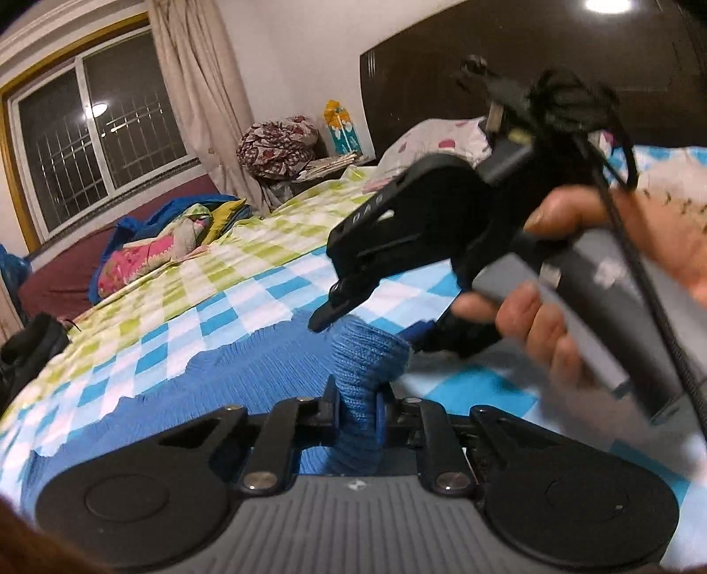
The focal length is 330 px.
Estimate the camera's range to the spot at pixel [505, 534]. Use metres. about 0.04 m
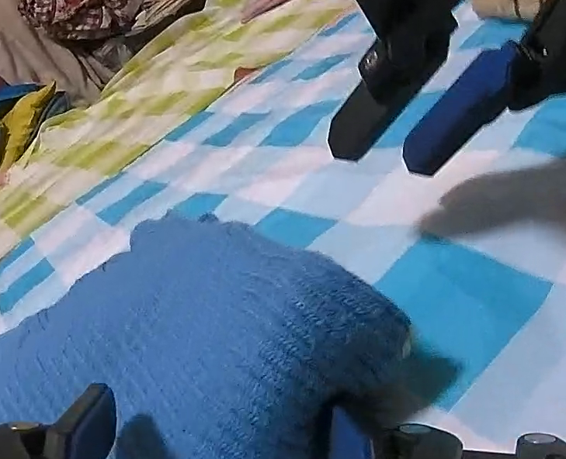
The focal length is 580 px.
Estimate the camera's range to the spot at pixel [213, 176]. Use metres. about 0.42 m
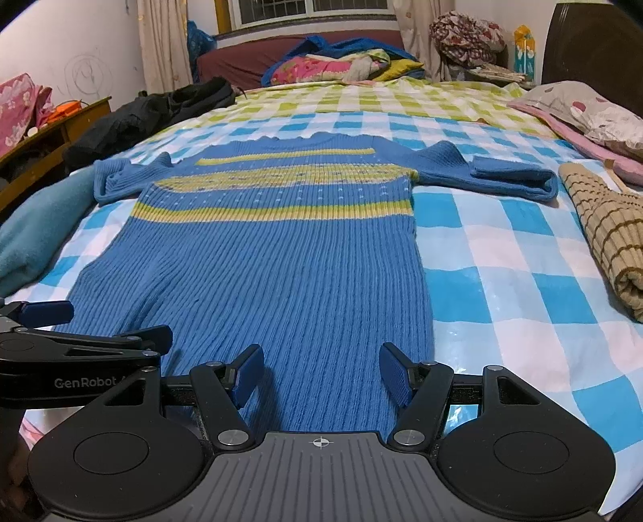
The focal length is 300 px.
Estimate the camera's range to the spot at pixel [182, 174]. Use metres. about 0.39 m
